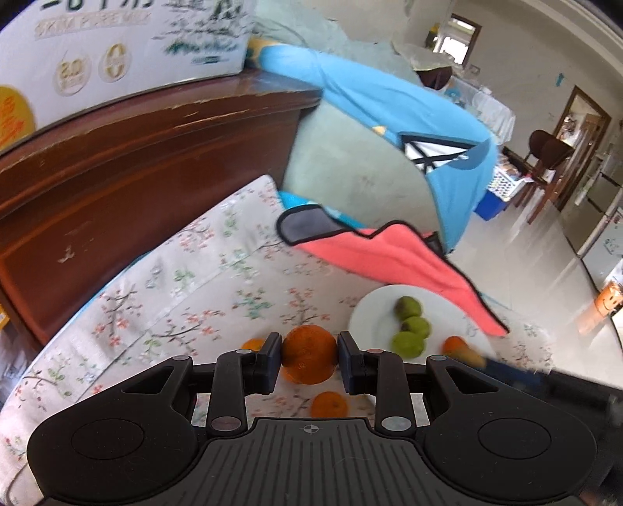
Of the floral cloth at column 202, row 296 and the dark wooden headboard at column 136, row 175, the one farther from the camera is the floral cloth.
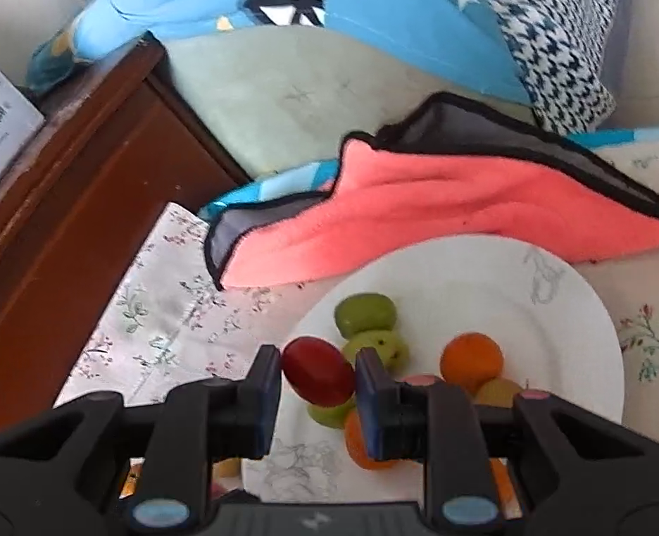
Of the white plate at column 567, row 325 and the pink towel at column 434, row 213, the one farther from the camera is the pink towel.
